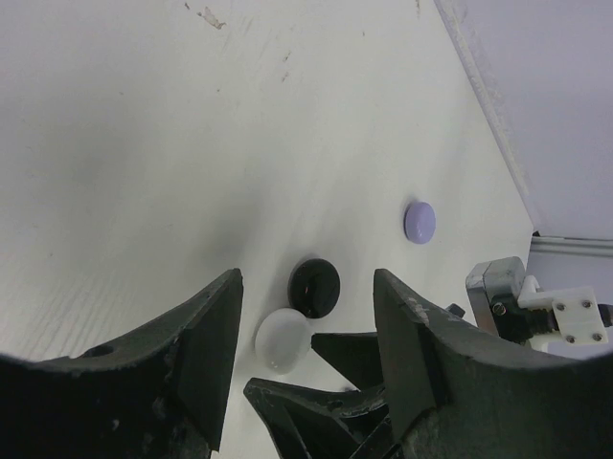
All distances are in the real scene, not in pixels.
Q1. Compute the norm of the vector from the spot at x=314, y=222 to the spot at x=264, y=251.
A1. Approximately 0.06 m

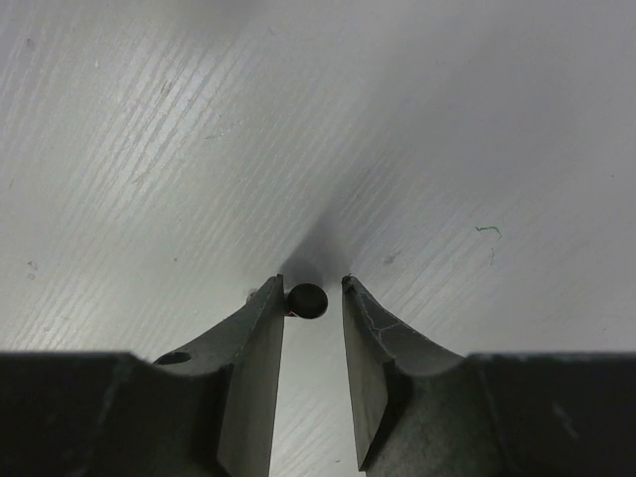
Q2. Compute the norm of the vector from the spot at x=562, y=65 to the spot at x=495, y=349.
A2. Approximately 0.11 m

